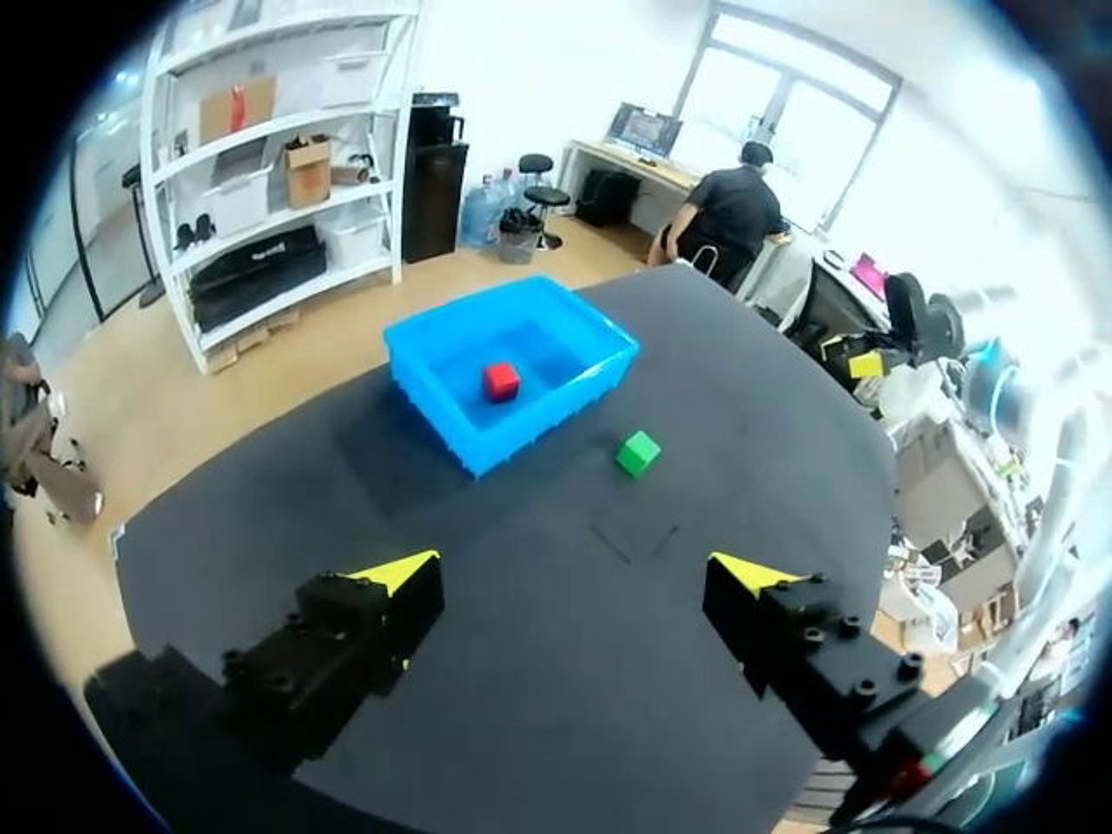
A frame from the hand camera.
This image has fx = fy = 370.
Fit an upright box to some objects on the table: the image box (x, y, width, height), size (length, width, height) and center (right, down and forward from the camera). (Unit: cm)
- green cube: [617, 431, 43, 47], [3.3, 3.1, 2.9], [8.3, 4.0, 36.9] cm

